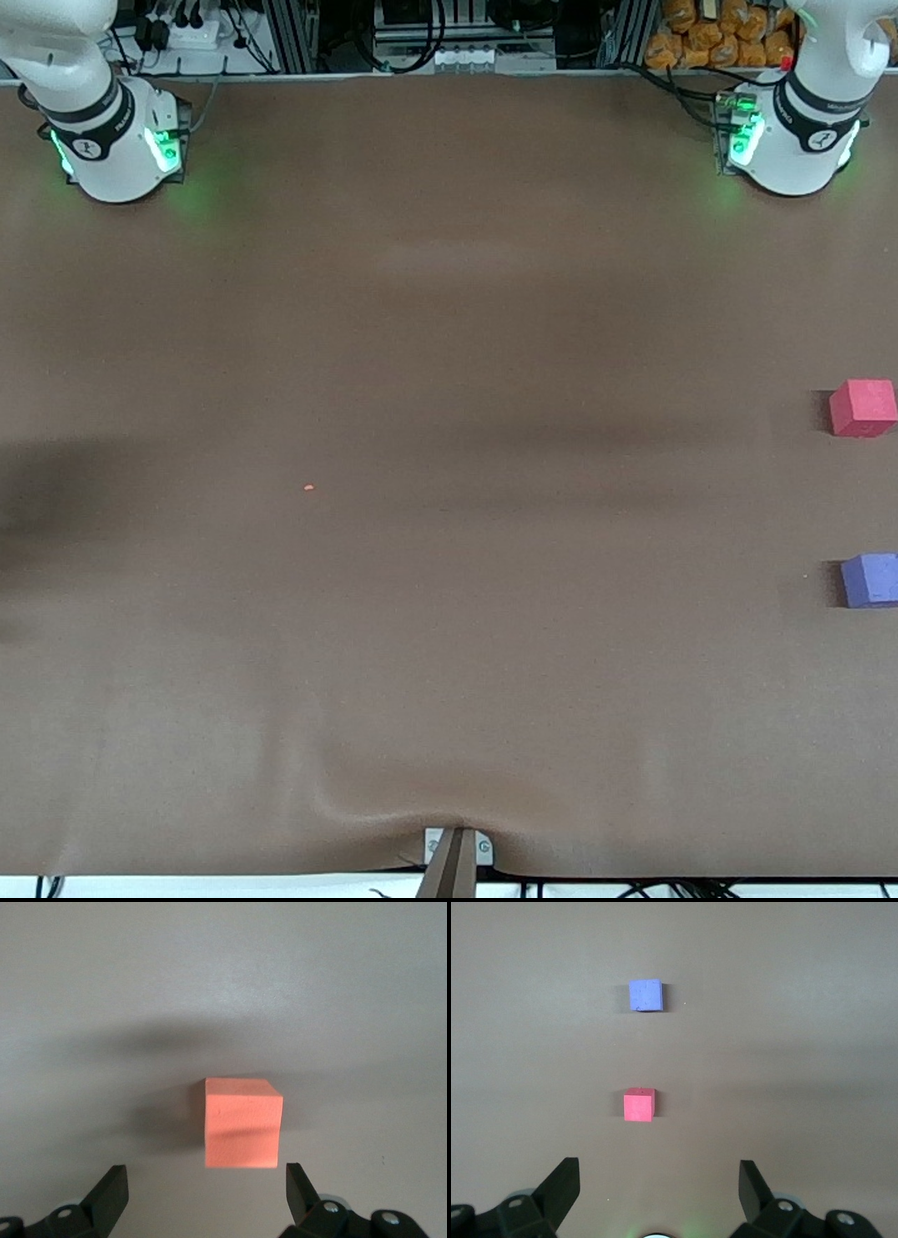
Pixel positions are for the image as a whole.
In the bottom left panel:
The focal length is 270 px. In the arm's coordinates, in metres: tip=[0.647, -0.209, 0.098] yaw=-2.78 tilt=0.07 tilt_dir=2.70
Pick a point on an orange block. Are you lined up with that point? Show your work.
Orange block: at (243, 1122)
Where the gripper would land: (207, 1136)
Gap right in the picture ~ 0.029 m
Gap up in the picture ~ 0.011 m
Picture right, in the arm's axes = (cos(yaw), sin(yaw)) = (cos(-2.78), sin(-2.78)) = (-0.935, -0.354)
Picture up, in the arm's axes = (-sin(yaw), cos(yaw)) = (0.354, -0.935)
Move = gap right * picture right + gap up * picture up = 0.029 * (-0.935, -0.354) + 0.011 * (0.354, -0.935) = (-0.023, -0.021) m
New position = tip + move = (0.647, -0.209) + (-0.023, -0.021) = (0.624, -0.230) m
Length of the move = sqrt((-0.023)**2 + (-0.021)**2) = 0.031 m
Lined up (within 0.02 m)? 0.031 >= 0.02, so no
